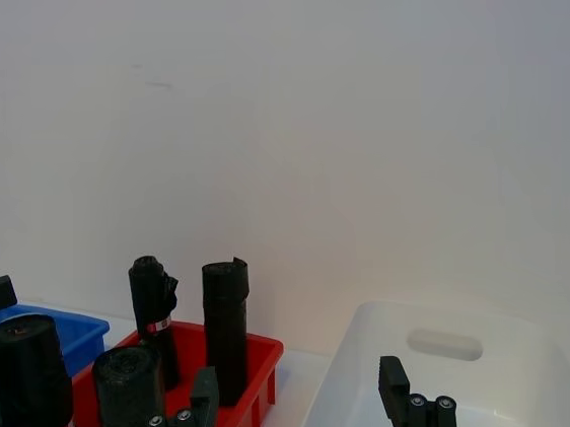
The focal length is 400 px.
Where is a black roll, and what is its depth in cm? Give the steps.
Position in the image: (224, 278)
Edge pixels: (205, 332), (245, 331)
Span in the image = sqrt((245 - 205)**2 + (332 - 331)**2) = 40 px
Actual span ~ 4.3 cm
Depth = focal length * actual span / span in the image = 400 * 4.3 / 40 = 43.0 cm
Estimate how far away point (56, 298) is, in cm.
66.8
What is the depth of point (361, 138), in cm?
44.8
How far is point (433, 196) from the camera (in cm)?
44.4
